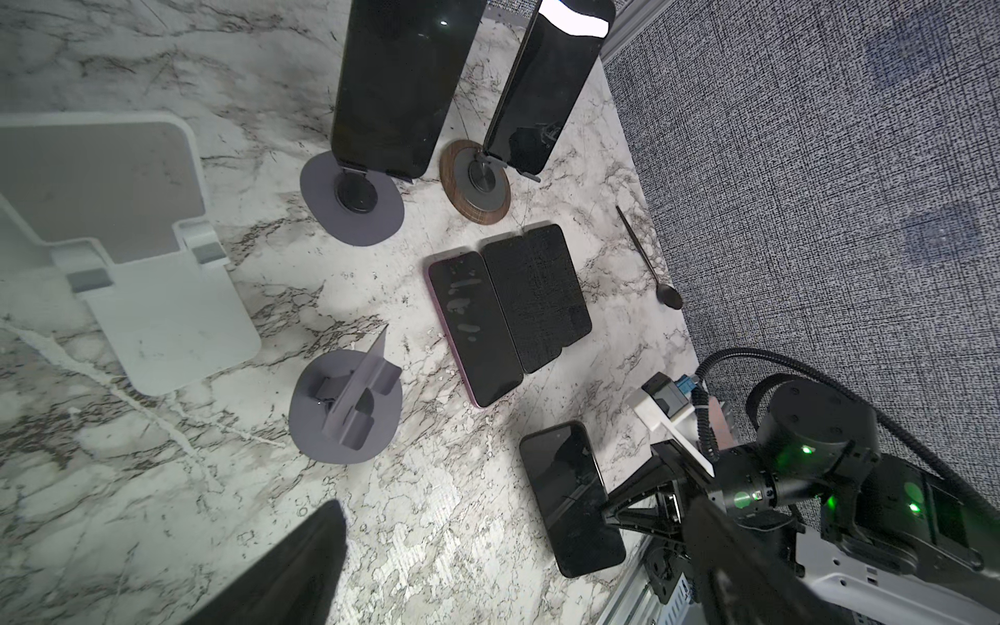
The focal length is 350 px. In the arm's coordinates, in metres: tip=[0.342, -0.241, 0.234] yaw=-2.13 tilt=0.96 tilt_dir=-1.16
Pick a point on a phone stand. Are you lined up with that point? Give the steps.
Phone stand: at (359, 430)
Going straight down, the gripper lands at: (321, 461)
Error right in the picture ≈ 0.008 m
Error up in the picture ≈ 0.021 m
Picture right, in the arm's axes = (cos(yaw), sin(yaw)) = (cos(-2.13), sin(-2.13)) = (-0.531, -0.848)
Picture up, in the arm's axes = (-sin(yaw), cos(yaw)) = (0.848, -0.531)
Move = error right * picture right + error up * picture up = 0.008 * (-0.531, -0.848) + 0.021 * (0.848, -0.531) = (0.014, -0.018) m
Target = tip + move = (0.342, -0.241) + (0.014, -0.018) = (0.356, -0.259) m
Length of the move = sqrt(0.014^2 + (-0.018)^2) = 0.023 m
Lined up (within 0.02 m)? 0.023 >= 0.02, so no
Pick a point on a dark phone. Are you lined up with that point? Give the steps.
Dark phone: at (571, 24)
Going straight down, the gripper lands at: (321, 461)
Error right in the picture ≈ 0.108 m
Error up in the picture ≈ 0.323 m
Picture right, in the arm's axes = (cos(yaw), sin(yaw)) = (cos(-2.13), sin(-2.13)) = (-0.531, -0.848)
Picture up, in the arm's axes = (-sin(yaw), cos(yaw)) = (0.848, -0.531)
Move = error right * picture right + error up * picture up = 0.108 * (-0.531, -0.848) + 0.323 * (0.848, -0.531) = (0.217, -0.263) m
Target = tip + move = (0.342, -0.241) + (0.217, -0.263) = (0.559, -0.504) m
Length of the move = sqrt(0.217^2 + (-0.263)^2) = 0.341 m
Lined up (within 0.02 m)? 0.341 >= 0.02, so no
